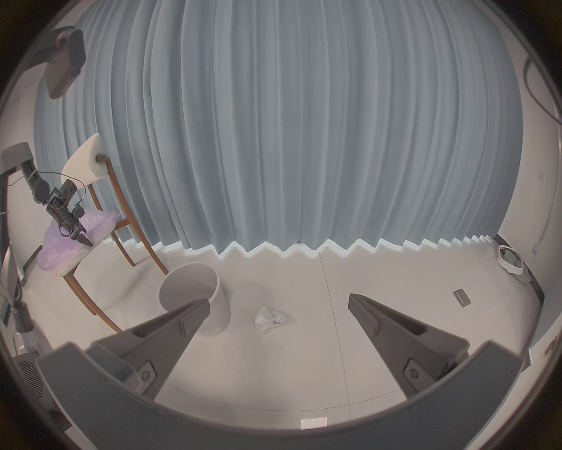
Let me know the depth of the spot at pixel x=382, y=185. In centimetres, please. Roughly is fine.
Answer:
approximately 67 centimetres
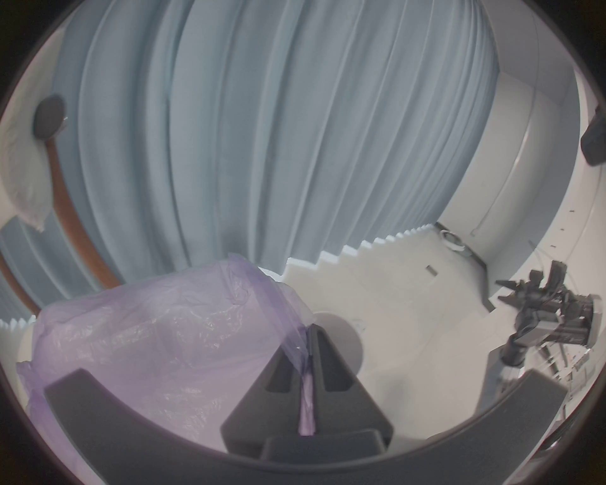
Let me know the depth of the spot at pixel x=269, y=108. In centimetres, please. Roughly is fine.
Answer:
approximately 37 centimetres
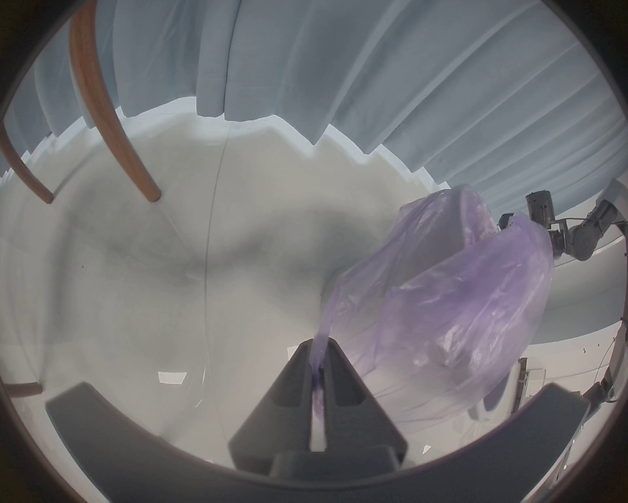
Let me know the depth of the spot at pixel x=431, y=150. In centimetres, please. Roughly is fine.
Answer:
approximately 41 centimetres
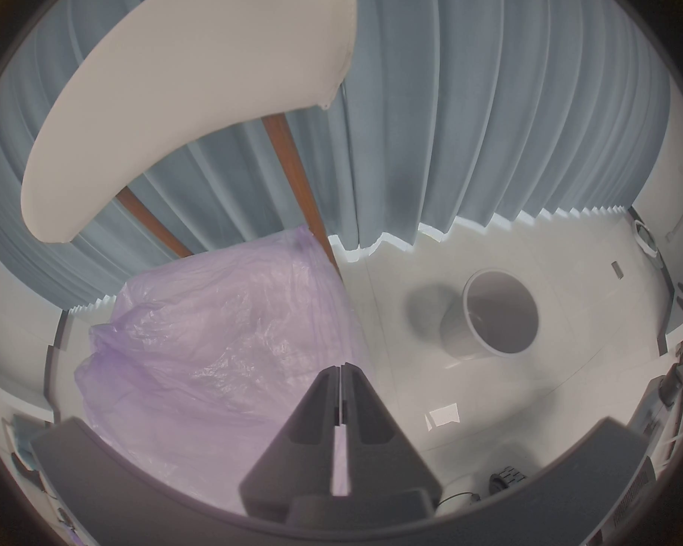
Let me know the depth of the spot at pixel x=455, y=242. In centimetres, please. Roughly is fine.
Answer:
approximately 76 centimetres
